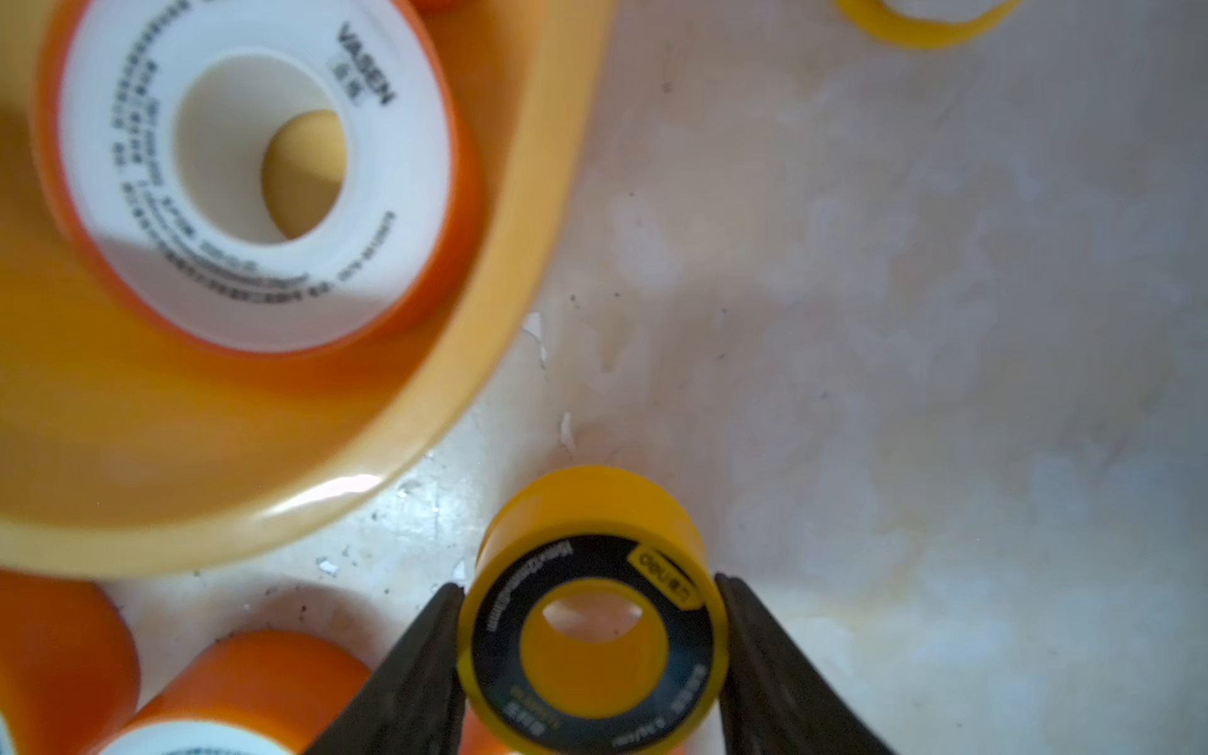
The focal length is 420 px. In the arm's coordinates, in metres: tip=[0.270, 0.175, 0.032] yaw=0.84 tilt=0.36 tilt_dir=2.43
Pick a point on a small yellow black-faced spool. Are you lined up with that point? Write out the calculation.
Small yellow black-faced spool: at (593, 536)
Where the gripper would land: (595, 552)
Offset right in the image ≈ 0.000 m
Offset up in the image ≈ 0.022 m
Image right, in the arm's axes = (cos(yaw), sin(yaw)) = (cos(0.84), sin(0.84)) = (0.667, 0.745)
Image up, in the arm's axes = (-sin(yaw), cos(yaw)) = (-0.745, 0.667)
Move = offset right * image right + offset up * image up = 0.000 * (0.667, 0.745) + 0.022 * (-0.745, 0.667) = (-0.016, 0.015) m
Goal = tip + move = (0.270, 0.175) + (-0.016, 0.015) = (0.254, 0.190) m
Distance to move = sqrt((-0.016)^2 + 0.015^2) = 0.022 m
Lined up (within 0.02 m)? 0.022 >= 0.02, so no
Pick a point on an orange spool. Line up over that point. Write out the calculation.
Orange spool: at (266, 687)
Where the gripper would land: (595, 552)
Offset right in the image ≈ -0.081 m
Offset up in the image ≈ -0.025 m
Image right, in the arm's axes = (cos(yaw), sin(yaw)) = (cos(0.84), sin(0.84)) = (0.667, 0.745)
Image up, in the arm's axes = (-sin(yaw), cos(yaw)) = (-0.745, 0.667)
Move = offset right * image right + offset up * image up = -0.081 * (0.667, 0.745) + (-0.025) * (-0.745, 0.667) = (-0.035, -0.077) m
Goal = tip + move = (0.270, 0.175) + (-0.035, -0.077) = (0.235, 0.098) m
Distance to move = sqrt((-0.035)^2 + (-0.077)^2) = 0.085 m
Lined up before moving (within 0.02 m)? 0.085 >= 0.02, so no
